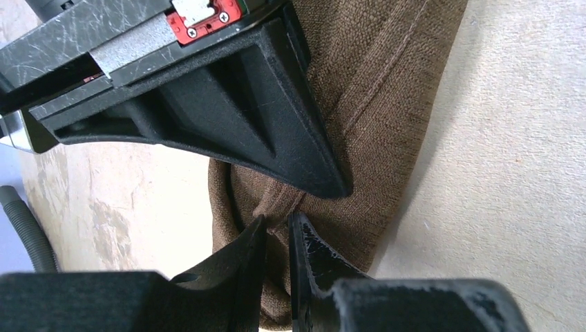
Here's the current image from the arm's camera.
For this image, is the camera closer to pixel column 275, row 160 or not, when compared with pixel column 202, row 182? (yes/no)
yes
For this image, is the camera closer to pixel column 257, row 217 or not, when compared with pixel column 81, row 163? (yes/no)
yes
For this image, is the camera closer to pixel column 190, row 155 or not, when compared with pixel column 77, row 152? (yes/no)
yes
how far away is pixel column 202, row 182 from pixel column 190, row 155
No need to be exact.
2 cm
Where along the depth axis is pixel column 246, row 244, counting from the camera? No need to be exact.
10 cm
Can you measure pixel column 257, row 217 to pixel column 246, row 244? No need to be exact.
4 cm
